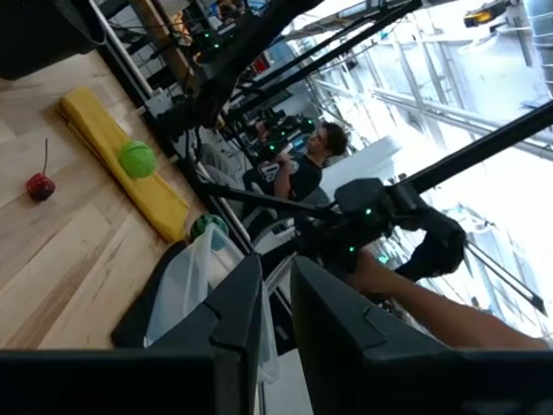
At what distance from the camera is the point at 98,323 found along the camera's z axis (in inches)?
12.06

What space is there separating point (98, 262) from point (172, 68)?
152.5 centimetres

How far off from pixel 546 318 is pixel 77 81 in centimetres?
495.4

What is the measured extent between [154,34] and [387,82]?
395.7 centimetres

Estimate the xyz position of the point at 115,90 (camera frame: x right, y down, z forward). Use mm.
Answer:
(-277, -202, 624)

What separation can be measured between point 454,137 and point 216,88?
170.36 inches

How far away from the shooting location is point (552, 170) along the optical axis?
339.8 cm

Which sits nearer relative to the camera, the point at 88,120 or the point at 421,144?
the point at 88,120

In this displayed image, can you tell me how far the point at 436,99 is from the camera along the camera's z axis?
446.9cm

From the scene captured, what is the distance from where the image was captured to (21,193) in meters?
0.297

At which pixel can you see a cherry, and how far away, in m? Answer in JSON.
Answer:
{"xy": [40, 186], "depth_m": 0.307}

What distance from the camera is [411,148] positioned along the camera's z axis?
4.799m

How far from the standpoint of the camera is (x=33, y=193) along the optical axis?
0.305m

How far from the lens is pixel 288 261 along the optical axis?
868 millimetres

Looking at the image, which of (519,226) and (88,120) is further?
(519,226)

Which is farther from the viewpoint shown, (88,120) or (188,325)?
(88,120)

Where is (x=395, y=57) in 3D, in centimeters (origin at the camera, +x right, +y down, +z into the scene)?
(145.7, -185.0, 471.3)

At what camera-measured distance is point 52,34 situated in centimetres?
32.1
